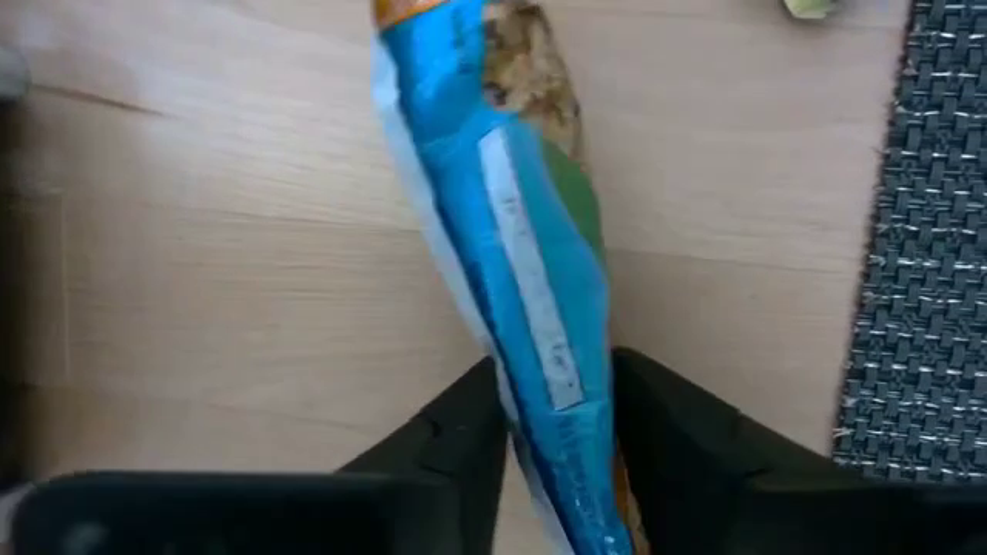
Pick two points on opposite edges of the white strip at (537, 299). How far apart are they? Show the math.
Actual size ≈ 4.4 cm
Edges: (486, 135), (570, 406)
Size in pixels = √((570 - 486)² + (406 - 135)²) = 284 px
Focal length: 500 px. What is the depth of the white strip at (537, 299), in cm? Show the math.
Depth = focal length × actual size / size in pixels = 500 × 4.4 / 284 = 7.7 cm
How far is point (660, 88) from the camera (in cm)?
10.1
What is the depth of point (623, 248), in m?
0.104
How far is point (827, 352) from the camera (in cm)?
9.9
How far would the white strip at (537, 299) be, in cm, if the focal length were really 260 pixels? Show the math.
Depth = focal length × actual size / size in pixels = 260 × 4.4 / 284 = 4.0 cm
